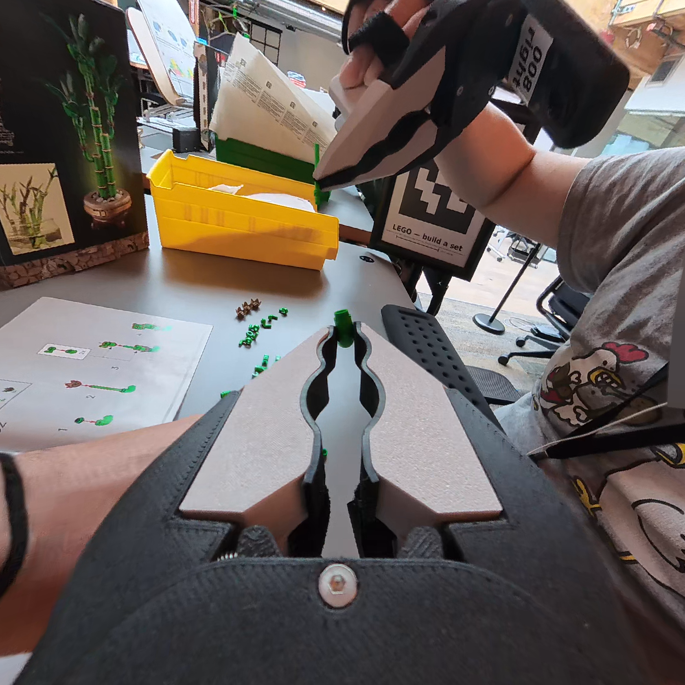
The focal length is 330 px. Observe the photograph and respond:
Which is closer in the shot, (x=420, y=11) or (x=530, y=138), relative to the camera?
(x=420, y=11)

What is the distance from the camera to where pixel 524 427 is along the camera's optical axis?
0.382m

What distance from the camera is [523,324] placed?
2602 millimetres

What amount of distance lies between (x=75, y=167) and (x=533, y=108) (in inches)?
17.89

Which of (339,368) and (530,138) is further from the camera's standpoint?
(530,138)

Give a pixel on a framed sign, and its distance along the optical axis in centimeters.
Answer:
(431,216), 70.3 centimeters

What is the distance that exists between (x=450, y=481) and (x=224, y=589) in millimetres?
46

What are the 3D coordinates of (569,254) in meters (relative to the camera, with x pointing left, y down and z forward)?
(-0.271, -0.101, 0.390)

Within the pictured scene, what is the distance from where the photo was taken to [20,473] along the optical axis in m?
0.110

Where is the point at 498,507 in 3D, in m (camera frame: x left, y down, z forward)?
(-0.031, 0.033, 0.062)

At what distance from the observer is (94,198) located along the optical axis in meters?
0.412

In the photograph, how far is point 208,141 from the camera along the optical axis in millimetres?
1071

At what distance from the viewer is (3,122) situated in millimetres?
312

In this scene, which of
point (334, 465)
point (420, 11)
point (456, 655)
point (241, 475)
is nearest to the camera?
point (456, 655)

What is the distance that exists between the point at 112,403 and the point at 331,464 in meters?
0.191

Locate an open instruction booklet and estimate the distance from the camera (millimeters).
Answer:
(75, 372), 295 millimeters

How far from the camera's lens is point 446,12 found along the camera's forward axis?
18.5 centimetres

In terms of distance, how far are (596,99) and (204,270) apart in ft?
1.566

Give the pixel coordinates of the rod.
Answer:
(316, 157)

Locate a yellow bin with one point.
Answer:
[236,216]

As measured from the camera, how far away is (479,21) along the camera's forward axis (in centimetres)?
19.7
